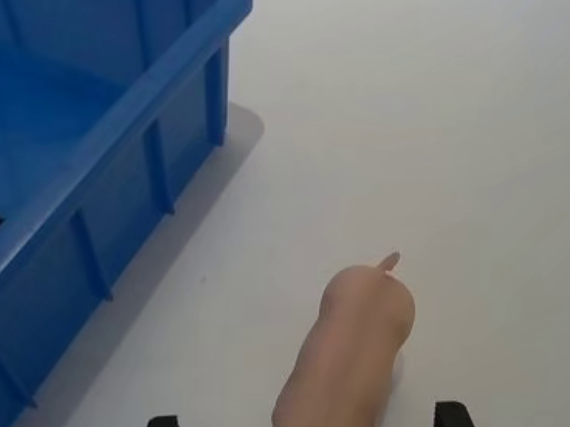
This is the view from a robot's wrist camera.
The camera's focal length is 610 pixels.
Operator: What depth would a depth sensor at the camera report for point column 158, row 338?
Robot: Approx. 220 millimeters
Operator: What depth would a depth sensor at the camera report for point column 47, row 56?
Robot: Approx. 309 millimeters
Operator: What depth would a depth sensor at the camera report for point column 567, row 75?
Robot: Approx. 350 millimeters
Operator: What depth would a depth sensor at the camera report for point column 273, row 246?
Robot: Approx. 252 millimeters
Operator: What depth would a depth sensor at the camera report for point column 262, row 319?
Robot: Approx. 229 millimeters
Operator: What depth would a depth sensor at the camera report for point column 493, row 251?
Robot: Approx. 260 millimeters
Operator: What is the distance between point column 513, row 392 and point column 273, row 246, measured point to point?
Robot: Approx. 108 millimeters
Operator: How far does point column 158, row 338 sit from point column 47, row 56?
Robot: Approx. 167 millimeters
